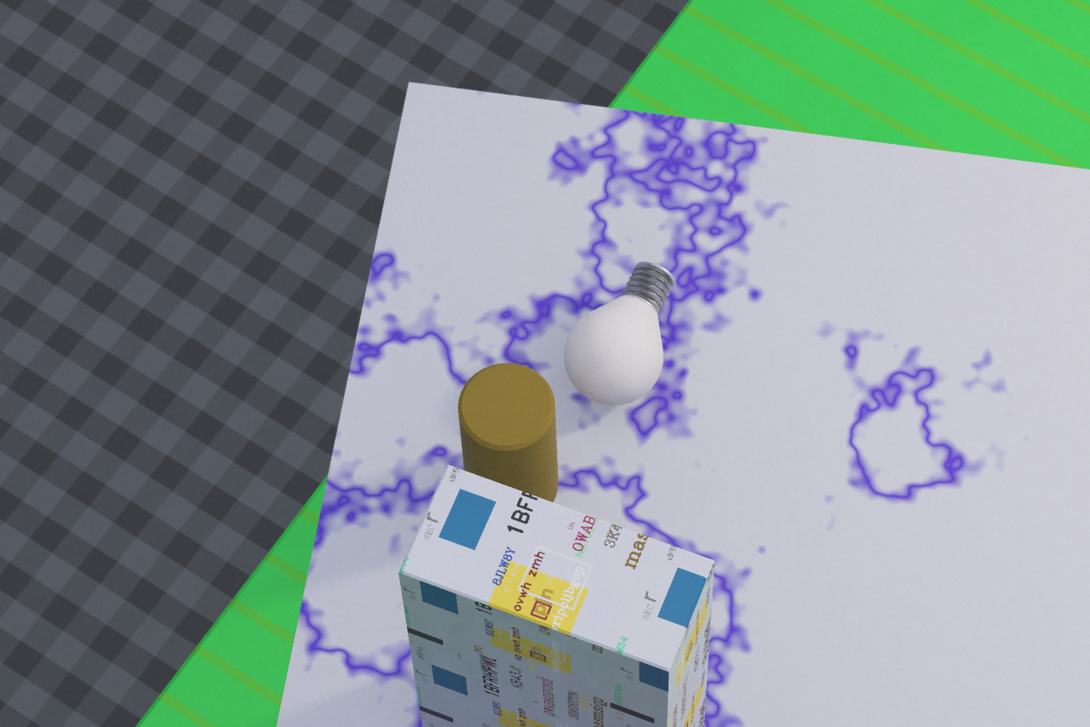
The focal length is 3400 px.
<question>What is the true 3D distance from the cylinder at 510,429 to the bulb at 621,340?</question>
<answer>0.07 m.</answer>
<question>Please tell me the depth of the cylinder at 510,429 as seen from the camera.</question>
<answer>1.22 m.</answer>
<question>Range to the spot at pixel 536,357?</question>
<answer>1.31 m.</answer>
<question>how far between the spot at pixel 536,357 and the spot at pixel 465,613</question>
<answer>0.22 m.</answer>
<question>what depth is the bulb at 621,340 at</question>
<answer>1.27 m.</answer>
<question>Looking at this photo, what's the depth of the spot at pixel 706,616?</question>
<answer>1.13 m.</answer>
